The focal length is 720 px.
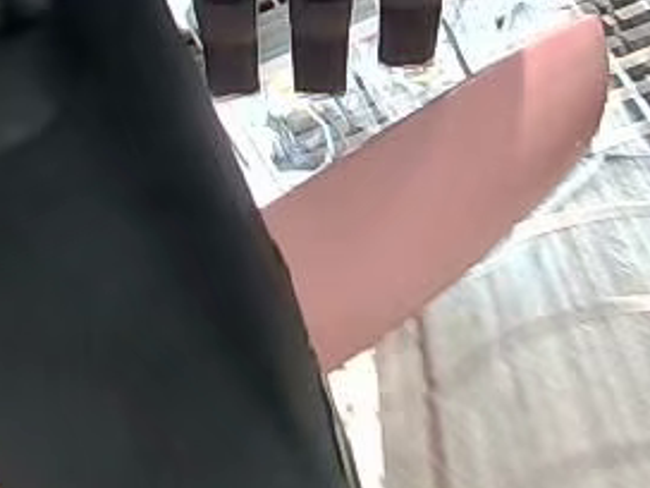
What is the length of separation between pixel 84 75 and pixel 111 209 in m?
0.011

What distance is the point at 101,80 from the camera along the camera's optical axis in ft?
0.170

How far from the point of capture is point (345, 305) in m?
0.140

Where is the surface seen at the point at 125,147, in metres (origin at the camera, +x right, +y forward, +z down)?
(-0.015, 0.054, -0.007)

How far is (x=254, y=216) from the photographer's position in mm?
69

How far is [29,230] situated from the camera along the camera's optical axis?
0.053m

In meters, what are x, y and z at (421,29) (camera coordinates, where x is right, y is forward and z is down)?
(0.020, 0.150, -0.046)

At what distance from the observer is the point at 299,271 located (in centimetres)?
13.5

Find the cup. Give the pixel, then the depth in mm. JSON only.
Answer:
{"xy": [450, 178], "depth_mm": 142}

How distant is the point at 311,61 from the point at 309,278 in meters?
0.058

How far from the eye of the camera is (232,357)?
0.067 m

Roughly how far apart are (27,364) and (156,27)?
30 millimetres

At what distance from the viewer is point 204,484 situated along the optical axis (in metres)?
0.074

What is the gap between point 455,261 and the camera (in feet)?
0.488
